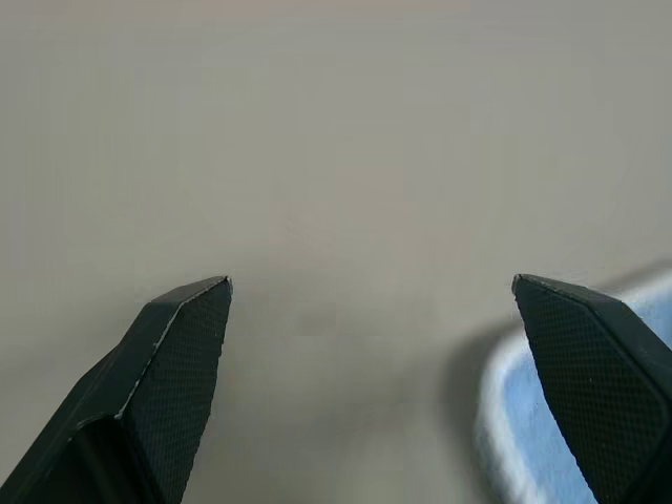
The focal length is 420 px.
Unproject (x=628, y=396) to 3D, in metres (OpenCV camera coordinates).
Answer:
(0.044, 0.021, 0.063)

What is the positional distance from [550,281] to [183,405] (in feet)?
0.259

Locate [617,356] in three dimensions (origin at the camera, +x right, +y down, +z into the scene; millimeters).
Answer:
(44, 16, 65)

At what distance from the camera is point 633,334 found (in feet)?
0.220

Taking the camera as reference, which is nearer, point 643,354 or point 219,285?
point 643,354

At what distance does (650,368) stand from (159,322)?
0.077m

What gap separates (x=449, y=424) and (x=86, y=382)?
0.121m

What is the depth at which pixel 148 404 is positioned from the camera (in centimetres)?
6.2

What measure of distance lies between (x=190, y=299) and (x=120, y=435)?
0.026 m

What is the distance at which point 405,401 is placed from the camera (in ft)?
0.485

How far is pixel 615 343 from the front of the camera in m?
0.066

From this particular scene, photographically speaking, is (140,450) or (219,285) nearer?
(140,450)

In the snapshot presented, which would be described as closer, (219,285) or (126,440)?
(126,440)

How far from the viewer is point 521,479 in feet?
0.435

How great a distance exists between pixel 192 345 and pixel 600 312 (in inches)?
2.89

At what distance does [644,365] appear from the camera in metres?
0.061

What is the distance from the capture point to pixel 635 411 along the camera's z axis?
6.1cm

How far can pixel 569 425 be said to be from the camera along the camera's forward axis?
7.8 centimetres

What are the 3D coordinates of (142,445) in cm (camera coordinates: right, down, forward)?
(-2.8, 2.8, 6.0)

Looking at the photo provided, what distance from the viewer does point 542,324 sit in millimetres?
88
